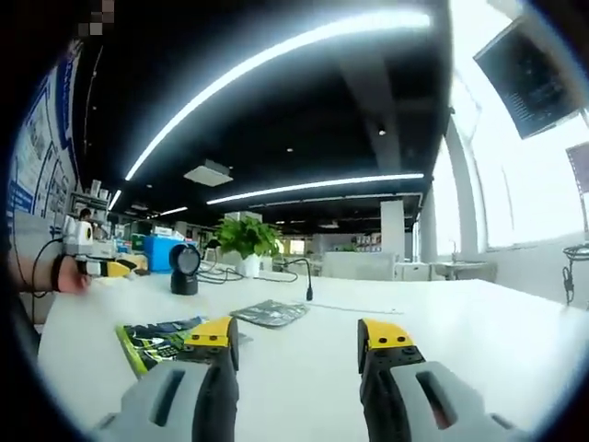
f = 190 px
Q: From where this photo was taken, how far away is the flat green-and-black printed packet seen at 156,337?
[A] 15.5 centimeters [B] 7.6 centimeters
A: A
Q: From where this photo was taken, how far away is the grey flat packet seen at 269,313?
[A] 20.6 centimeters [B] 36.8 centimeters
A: B
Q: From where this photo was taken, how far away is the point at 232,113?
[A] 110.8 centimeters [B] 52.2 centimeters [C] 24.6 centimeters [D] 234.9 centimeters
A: D
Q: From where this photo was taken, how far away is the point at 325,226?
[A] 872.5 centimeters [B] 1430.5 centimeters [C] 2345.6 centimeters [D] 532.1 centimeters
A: D
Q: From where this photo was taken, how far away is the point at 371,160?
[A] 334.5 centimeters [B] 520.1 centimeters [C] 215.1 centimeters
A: A
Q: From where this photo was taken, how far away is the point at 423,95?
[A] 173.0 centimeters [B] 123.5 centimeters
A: A
